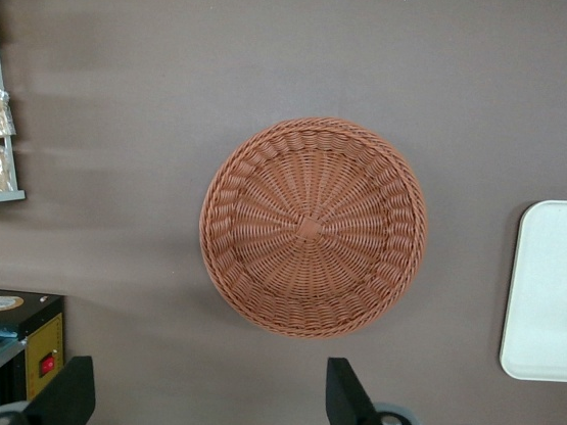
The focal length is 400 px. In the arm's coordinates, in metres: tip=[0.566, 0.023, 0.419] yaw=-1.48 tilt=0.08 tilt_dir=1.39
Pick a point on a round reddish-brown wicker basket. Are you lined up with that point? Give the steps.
Round reddish-brown wicker basket: pixel (314, 220)
Going straight down, the gripper lands at: (253, 231)
Error right in the picture ≈ 0.085 m
Error up in the picture ≈ 0.015 m
Picture right, in the arm's axes = (cos(yaw), sin(yaw)) = (cos(-1.48), sin(-1.48)) = (0.091, -0.996)
Picture up, in the arm's axes = (-sin(yaw), cos(yaw)) = (0.996, 0.091)
Move = error right * picture right + error up * picture up = 0.085 * (0.091, -0.996) + 0.015 * (0.996, 0.091) = (0.023, -0.083) m
New position = tip + move = (0.566, 0.023) + (0.023, -0.083) = (0.589, -0.060) m
Distance to move = sqrt(0.023^2 + (-0.083)^2) = 0.086 m
Lined up (within 0.02 m)? 0.086 >= 0.02, so no
